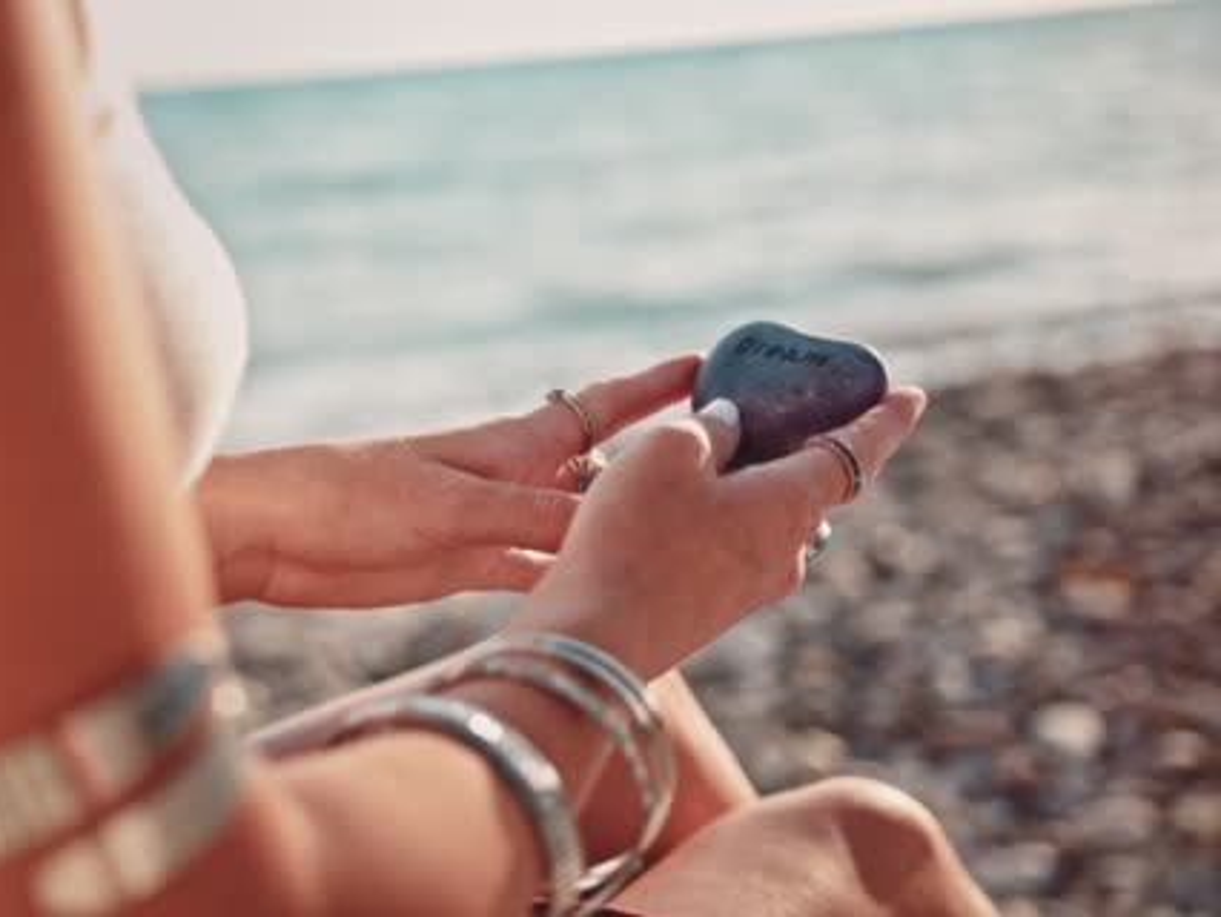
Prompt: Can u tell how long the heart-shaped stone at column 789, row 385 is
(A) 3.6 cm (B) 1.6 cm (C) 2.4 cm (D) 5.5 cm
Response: D

